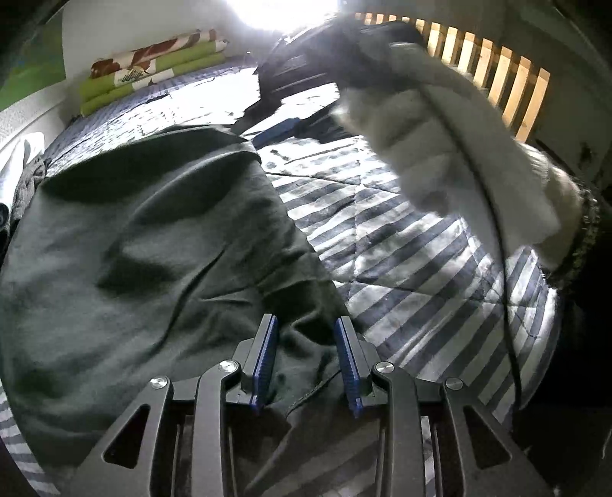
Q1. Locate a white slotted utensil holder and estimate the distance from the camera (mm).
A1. Not in the image.

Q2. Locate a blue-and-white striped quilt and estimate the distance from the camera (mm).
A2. x=413, y=268, 151 mm

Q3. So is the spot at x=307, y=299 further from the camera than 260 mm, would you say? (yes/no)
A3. No.

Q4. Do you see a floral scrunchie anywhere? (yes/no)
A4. No.

